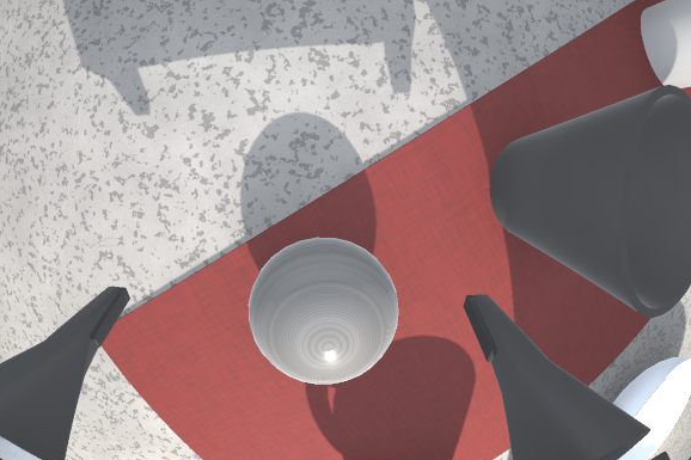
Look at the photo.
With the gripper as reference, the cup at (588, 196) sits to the right.
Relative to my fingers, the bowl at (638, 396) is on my right.
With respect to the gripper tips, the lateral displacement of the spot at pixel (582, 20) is 18 cm right.
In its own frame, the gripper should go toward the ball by 1 cm right and 1 cm down.
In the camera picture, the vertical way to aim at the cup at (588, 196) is up.
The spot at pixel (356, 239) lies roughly 7 cm from the fingertips.
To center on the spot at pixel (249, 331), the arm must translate left.
